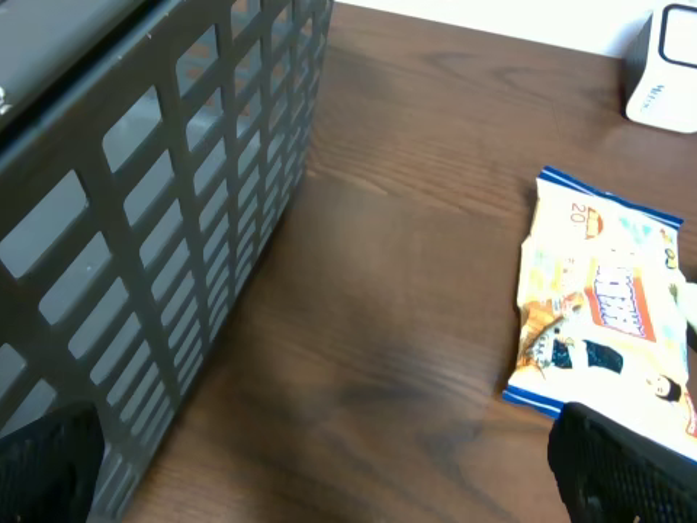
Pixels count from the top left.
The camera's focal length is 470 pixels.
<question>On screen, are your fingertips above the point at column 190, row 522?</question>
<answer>Yes.</answer>
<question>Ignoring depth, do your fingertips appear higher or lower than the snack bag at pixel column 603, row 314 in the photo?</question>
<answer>The fingertips are lower in the photo.</answer>
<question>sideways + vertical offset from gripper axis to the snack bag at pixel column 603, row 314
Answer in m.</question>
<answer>Move the gripper 0.203 m to the right and 0.111 m down.</answer>
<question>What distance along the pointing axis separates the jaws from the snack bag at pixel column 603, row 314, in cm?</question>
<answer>21.8 cm ahead.</answer>
